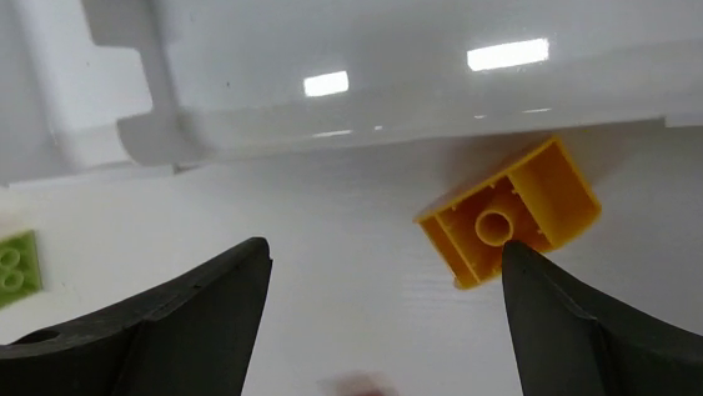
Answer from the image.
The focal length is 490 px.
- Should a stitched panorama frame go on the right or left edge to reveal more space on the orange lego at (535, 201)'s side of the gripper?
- right
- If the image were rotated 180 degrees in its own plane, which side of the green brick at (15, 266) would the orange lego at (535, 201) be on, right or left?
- left
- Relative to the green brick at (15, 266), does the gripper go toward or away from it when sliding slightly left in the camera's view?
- toward
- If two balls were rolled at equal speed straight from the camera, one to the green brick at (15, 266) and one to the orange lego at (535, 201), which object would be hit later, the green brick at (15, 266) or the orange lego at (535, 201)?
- the green brick
